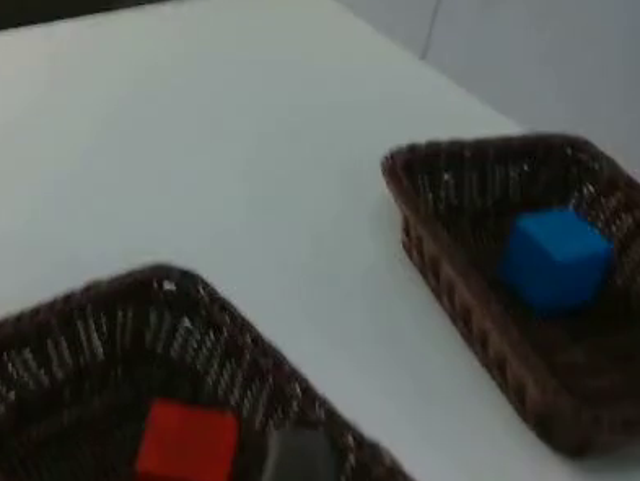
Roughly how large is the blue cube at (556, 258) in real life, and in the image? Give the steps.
Real size ≈ 7.6 cm
Edges: (535, 310), (575, 213)
Size in the image = sqrt((575 - 535)^2 + (310 - 213)^2) = 105 px
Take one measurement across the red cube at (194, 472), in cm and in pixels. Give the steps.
Real size ≈ 4.7 cm
Edges: (138, 462), (229, 479)
Size in the image = sqrt((229 - 138)^2 + (479 - 462)^2) = 93 px
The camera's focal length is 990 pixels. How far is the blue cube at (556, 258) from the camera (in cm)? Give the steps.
Depth = focal length * real size / size in the image = 990 * 7.6 / 105 = 71.7 cm
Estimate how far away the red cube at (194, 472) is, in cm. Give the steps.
Depth = focal length * real size / size in the image = 990 * 4.7 / 93 = 50.0 cm
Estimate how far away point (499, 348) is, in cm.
63.4
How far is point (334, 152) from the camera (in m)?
0.876
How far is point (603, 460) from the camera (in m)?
0.628
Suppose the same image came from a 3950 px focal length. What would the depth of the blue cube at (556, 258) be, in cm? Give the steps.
Depth = focal length * real size / size in the image = 3950 * 7.6 / 105 = 285.9 cm
